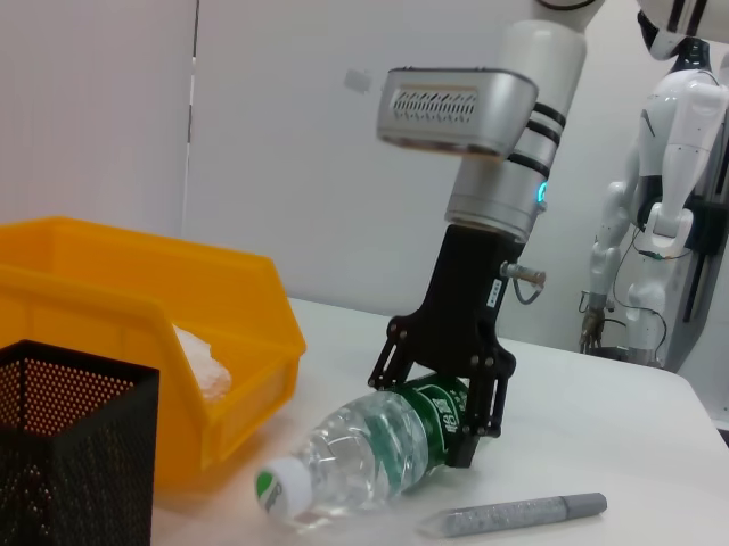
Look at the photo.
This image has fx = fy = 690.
| closer: the point at (615, 114) or the point at (514, 469) | The point at (514, 469) |
| distance between the point at (358, 319) and the point at (253, 390) | 37.3 cm |
| distance from camera to the point at (418, 296) | 80.6 cm |
| z offset the point at (581, 192) from the point at (714, 452) | 175.6 cm |
| line length the point at (418, 296) to the point at (514, 469) | 34.3 cm |
| depth at the point at (358, 319) | 77.7 cm |
| the point at (253, 390) z distance from camera | 41.0 cm |
| straight-line distance the point at (581, 192) to the point at (714, 452) | 186.3 cm |
